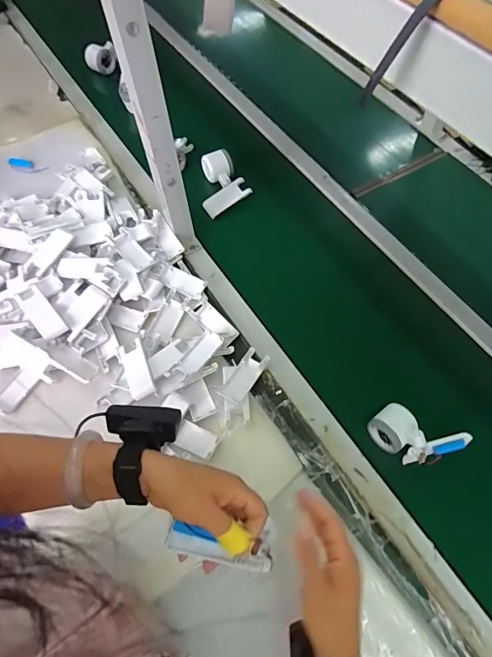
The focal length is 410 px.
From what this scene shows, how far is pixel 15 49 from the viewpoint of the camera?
121.5 centimetres

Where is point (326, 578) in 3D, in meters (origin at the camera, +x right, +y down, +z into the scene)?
(0.073, 0.225, 0.357)

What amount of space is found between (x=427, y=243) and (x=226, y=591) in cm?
77.1

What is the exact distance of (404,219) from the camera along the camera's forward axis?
902 mm

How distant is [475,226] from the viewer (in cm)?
87.6

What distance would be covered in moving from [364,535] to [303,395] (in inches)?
8.80

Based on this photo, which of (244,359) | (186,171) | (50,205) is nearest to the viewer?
(244,359)

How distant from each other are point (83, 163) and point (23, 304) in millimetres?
381

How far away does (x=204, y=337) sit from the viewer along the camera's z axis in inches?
27.20

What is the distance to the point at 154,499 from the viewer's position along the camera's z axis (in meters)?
0.388

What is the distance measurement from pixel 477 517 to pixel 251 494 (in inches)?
18.37

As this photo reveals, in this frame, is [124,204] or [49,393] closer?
[49,393]

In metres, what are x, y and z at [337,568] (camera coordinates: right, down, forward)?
(0.083, 0.218, 0.359)

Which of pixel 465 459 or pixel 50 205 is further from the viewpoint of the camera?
pixel 50 205

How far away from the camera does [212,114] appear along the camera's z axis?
1.104m

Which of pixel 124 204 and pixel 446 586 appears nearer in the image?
pixel 446 586

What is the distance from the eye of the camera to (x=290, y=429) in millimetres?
637

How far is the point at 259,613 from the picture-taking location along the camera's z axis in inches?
19.66

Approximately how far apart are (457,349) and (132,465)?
2.107ft

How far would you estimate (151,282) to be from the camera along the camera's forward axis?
75.4 centimetres

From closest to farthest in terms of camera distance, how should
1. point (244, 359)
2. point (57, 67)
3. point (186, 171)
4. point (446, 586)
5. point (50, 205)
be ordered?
point (446, 586), point (244, 359), point (50, 205), point (186, 171), point (57, 67)

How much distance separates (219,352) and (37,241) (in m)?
0.401

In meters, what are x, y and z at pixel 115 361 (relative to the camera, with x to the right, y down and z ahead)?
(-0.211, 0.056, 0.688)
